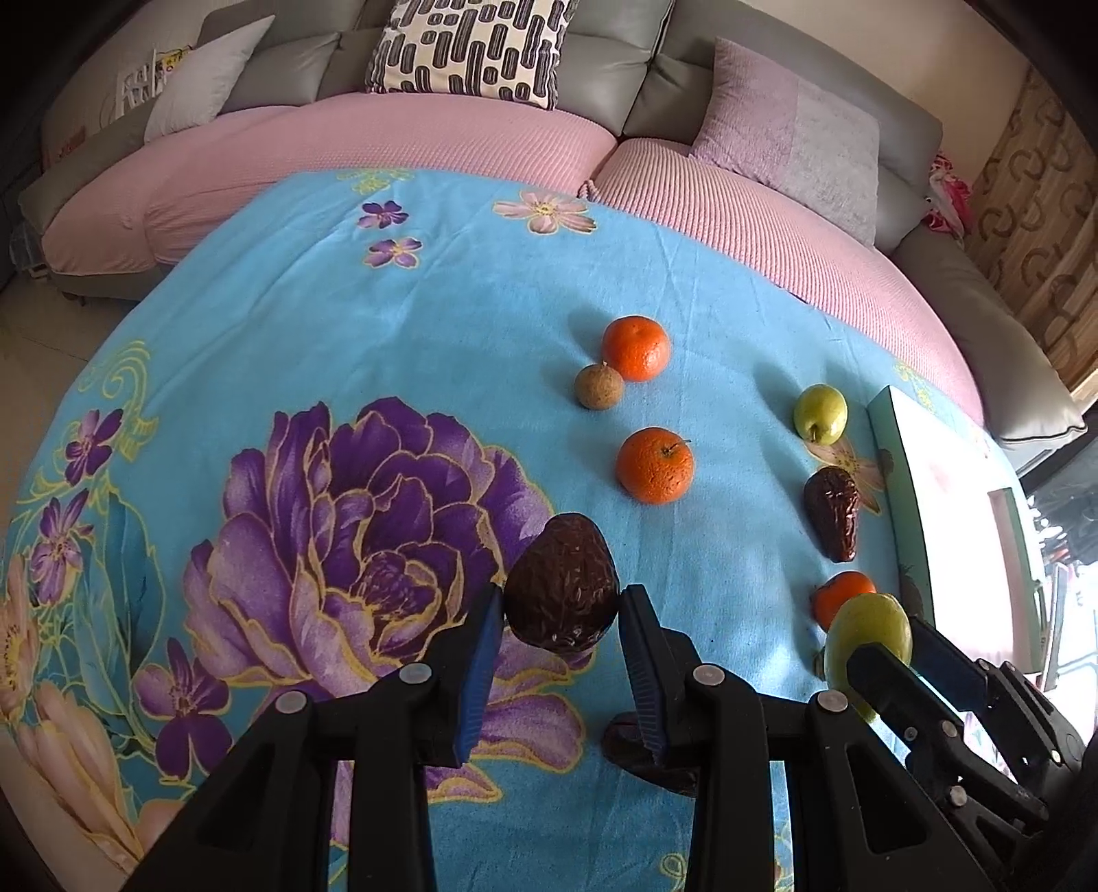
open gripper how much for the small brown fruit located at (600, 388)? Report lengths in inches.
1.0
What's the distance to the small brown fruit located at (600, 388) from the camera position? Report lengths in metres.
0.206
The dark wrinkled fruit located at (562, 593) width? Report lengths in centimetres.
3.4
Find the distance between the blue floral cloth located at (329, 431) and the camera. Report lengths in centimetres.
17.4
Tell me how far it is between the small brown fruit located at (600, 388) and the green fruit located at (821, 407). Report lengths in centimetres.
15.2
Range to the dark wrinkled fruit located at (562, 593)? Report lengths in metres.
0.116
